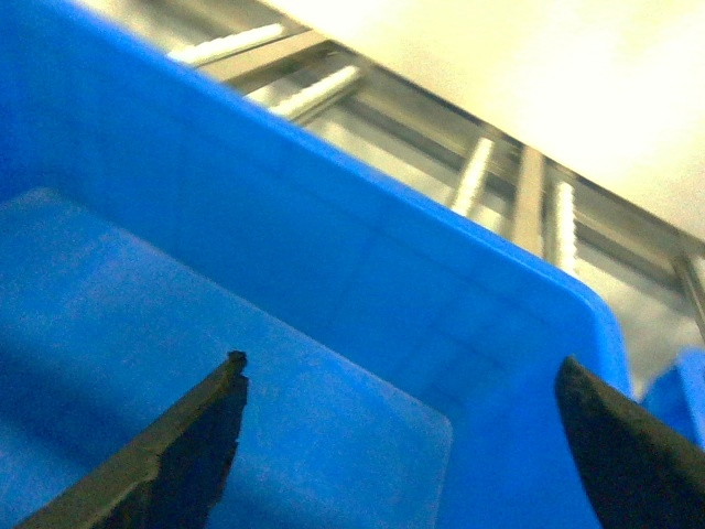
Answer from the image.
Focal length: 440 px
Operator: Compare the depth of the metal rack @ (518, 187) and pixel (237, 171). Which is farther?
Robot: The metal rack @ (518, 187)
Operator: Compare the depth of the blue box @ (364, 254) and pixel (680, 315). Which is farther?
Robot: Pixel (680, 315)
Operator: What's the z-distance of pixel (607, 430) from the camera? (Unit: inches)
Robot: 3.2 in
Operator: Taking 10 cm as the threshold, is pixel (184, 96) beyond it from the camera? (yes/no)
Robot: Yes
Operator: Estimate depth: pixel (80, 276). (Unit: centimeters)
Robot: 32.2 cm
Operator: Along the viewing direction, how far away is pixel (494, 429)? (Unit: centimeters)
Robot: 28.2 cm
